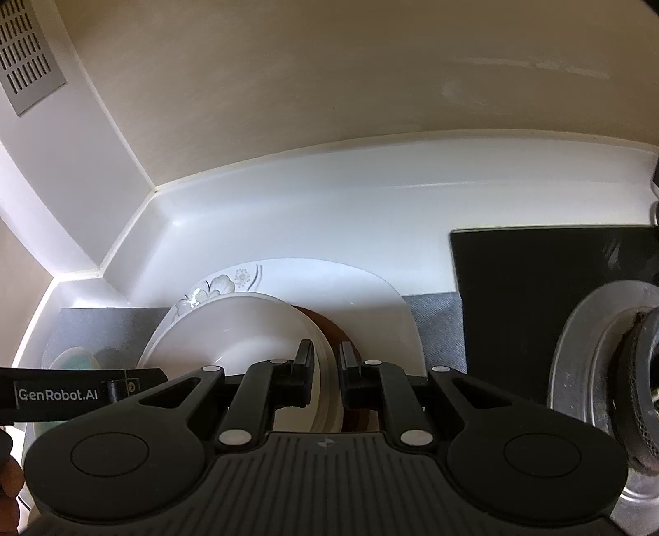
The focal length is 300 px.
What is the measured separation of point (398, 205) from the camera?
0.31 m

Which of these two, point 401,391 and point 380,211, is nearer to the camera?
point 401,391

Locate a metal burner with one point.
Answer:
(610, 351)

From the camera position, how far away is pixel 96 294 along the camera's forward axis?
0.32 metres

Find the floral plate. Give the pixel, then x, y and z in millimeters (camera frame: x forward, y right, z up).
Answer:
(330, 280), at (220, 3, -3)

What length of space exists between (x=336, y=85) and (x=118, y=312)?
13.55 inches

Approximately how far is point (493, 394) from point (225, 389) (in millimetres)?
76

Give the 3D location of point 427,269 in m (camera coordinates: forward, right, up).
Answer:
(0.254, 0.086, 0.005)

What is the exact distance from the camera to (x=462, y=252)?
0.25 meters

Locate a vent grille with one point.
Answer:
[25, 58]

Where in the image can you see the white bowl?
(247,326)

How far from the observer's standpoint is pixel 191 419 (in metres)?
0.06

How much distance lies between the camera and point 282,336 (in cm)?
18.1

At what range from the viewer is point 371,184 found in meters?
0.33

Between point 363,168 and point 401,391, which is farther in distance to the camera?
point 363,168

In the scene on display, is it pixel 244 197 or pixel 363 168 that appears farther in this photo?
pixel 244 197

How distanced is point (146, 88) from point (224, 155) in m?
0.13

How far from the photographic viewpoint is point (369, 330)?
18.7cm

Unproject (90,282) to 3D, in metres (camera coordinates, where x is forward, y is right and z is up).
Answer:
(0.310, -0.295, -0.008)

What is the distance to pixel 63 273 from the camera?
1.060ft

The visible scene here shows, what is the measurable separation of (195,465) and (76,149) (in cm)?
38.3

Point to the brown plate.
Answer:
(325, 326)
